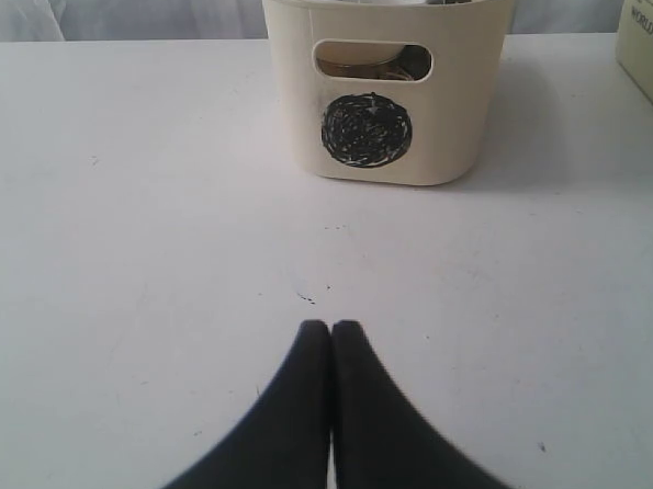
**Question:** Need depth of the spot at <453, 465> from the camera.
A. 6.9 centimeters B. 10.3 centimeters
**Answer:** A

**Question:** the spot at <396, 213> vs the spot at <223, 36>, which is further away
A. the spot at <396, 213> B. the spot at <223, 36>
**Answer:** B

**Question:** Compare the spot at <109, 363> with the spot at <307, 133>: which one is closer to the camera?
A. the spot at <307, 133> B. the spot at <109, 363>
**Answer:** B

**Question:** Estimate how far from the lens the spot at <407, 355> is.
A. 30.1 centimeters B. 85.8 centimeters C. 50.8 centimeters
**Answer:** A

**Question:** Depth estimate for the spot at <258, 135>, please.
A. 77.3 centimeters B. 49.4 centimeters
**Answer:** B

